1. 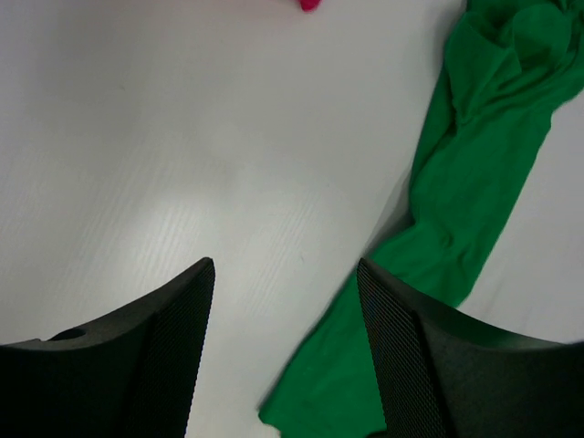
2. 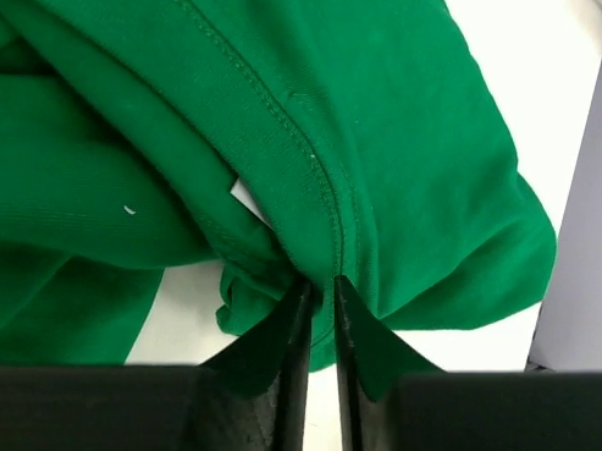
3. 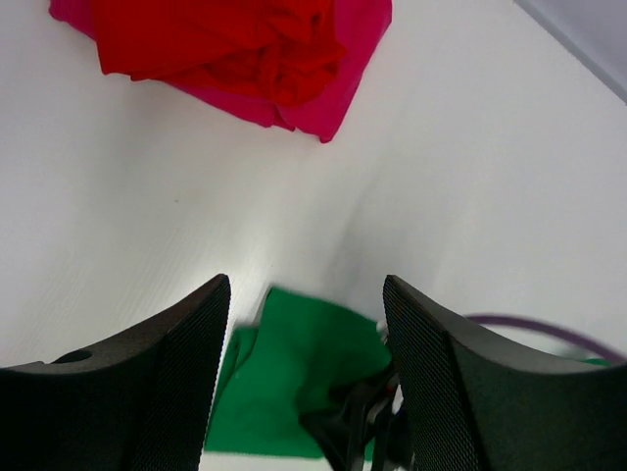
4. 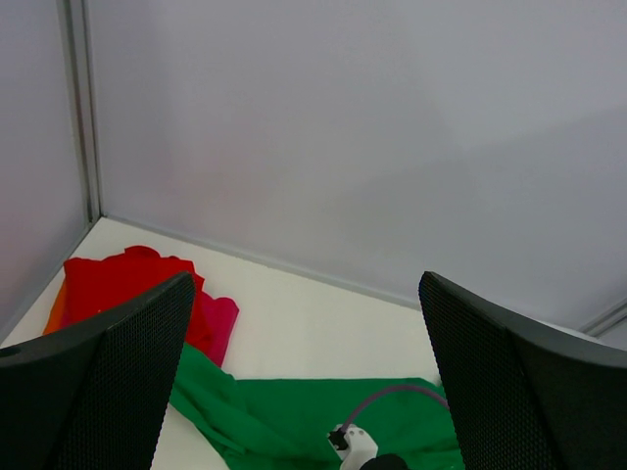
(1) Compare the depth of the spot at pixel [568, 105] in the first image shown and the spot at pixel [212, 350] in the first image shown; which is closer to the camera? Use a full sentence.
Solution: The spot at pixel [212, 350] in the first image shown is closer to the camera.
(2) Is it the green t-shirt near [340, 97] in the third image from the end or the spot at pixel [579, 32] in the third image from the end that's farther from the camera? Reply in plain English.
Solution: Looks like the spot at pixel [579, 32] in the third image from the end.
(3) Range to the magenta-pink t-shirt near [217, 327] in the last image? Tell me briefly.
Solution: 67.4cm.
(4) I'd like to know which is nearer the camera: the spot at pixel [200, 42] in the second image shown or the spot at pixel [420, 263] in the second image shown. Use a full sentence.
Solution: The spot at pixel [200, 42] in the second image shown is the nearer one.
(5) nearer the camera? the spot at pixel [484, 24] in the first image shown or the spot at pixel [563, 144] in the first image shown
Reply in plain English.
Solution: The spot at pixel [484, 24] in the first image shown, by the look of it.
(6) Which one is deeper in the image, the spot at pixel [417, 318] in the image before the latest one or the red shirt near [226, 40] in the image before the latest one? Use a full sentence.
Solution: The red shirt near [226, 40] in the image before the latest one is the more distant one.
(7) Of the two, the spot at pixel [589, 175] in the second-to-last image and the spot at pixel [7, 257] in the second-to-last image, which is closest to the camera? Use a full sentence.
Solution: The closer one is the spot at pixel [7, 257] in the second-to-last image.
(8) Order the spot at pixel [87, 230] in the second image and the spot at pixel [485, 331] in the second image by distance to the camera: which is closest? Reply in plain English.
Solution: The spot at pixel [87, 230] in the second image, I think.
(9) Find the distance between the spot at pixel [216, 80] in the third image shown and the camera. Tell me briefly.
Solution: About 32.2cm.
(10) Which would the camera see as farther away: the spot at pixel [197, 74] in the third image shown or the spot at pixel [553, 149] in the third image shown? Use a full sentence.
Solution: The spot at pixel [553, 149] in the third image shown is farther.
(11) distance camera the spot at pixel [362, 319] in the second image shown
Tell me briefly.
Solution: Looks like 10.7cm.
